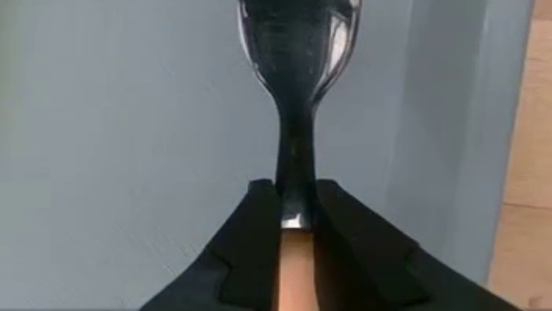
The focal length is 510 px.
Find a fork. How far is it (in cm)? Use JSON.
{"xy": [298, 13], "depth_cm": 10.5}
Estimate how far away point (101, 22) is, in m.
0.131
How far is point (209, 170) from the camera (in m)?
0.132
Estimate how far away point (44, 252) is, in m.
0.143
